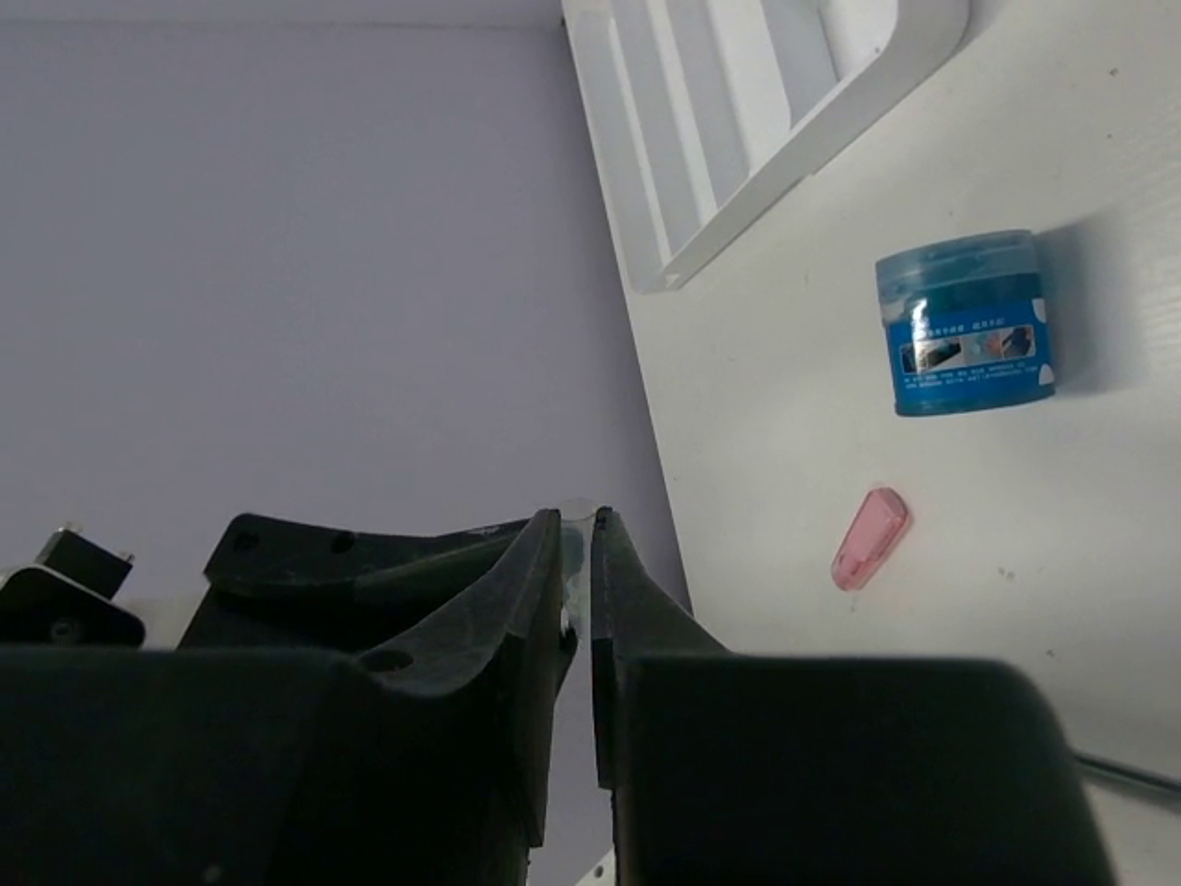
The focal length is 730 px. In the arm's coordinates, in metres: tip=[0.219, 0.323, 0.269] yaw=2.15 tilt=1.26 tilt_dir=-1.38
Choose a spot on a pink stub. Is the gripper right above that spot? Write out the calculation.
Pink stub: at (868, 538)
Where the gripper would land: right of the picture
Offset right in the picture ~ -0.167 m
Offset up in the picture ~ -0.173 m
Picture right, in the arm's axes = (cos(yaw), sin(yaw)) = (cos(2.15), sin(2.15)) = (-0.547, 0.837)
Picture up, in the arm's axes = (-sin(yaw), cos(yaw)) = (-0.837, -0.547)
Move = offset right * picture right + offset up * picture up = -0.167 * (-0.547, 0.837) + (-0.173) * (-0.837, -0.547) = (0.236, -0.045) m
Goal = tip + move = (0.219, 0.323) + (0.236, -0.045) = (0.455, 0.278) m
Length of the move = sqrt(0.236**2 + (-0.045)**2) = 0.240 m
Lined up (within 0.02 m)? 0.240 >= 0.02, so no
